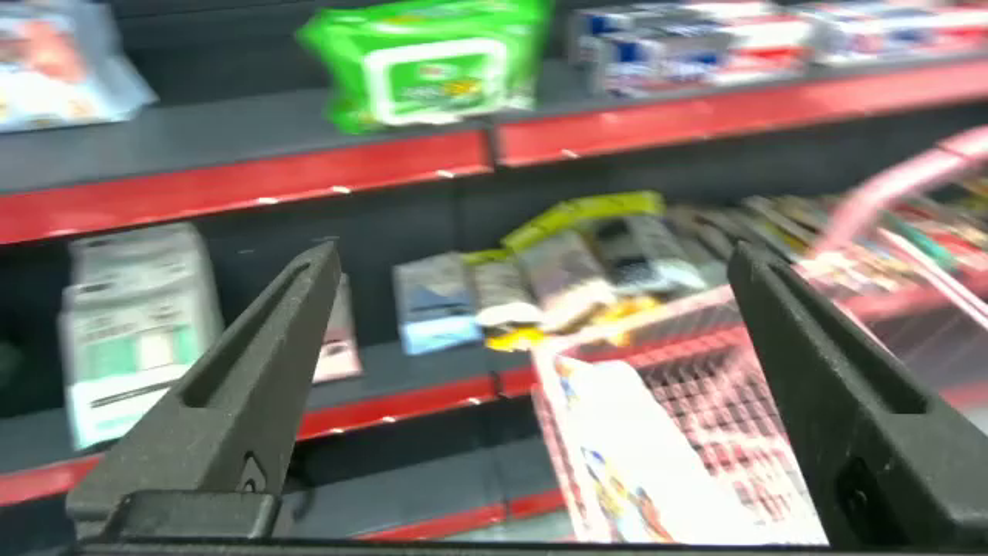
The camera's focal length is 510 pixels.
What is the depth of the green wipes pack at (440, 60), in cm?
46.6
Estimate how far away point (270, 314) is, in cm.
10.2
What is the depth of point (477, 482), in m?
1.080
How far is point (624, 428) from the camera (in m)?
0.493
